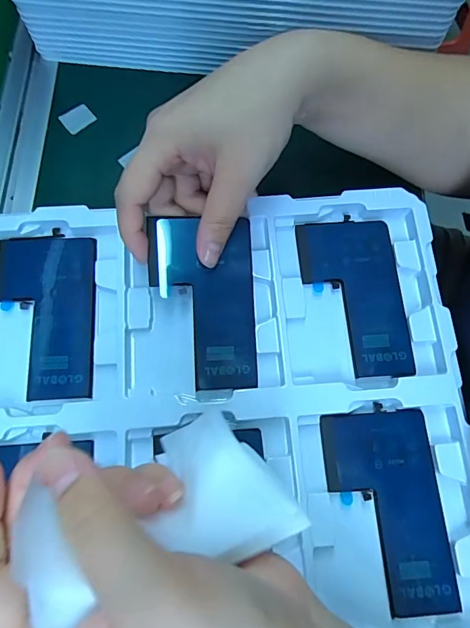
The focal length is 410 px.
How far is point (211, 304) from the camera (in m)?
0.25
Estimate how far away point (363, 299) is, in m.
0.27
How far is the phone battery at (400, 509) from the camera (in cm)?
23.9
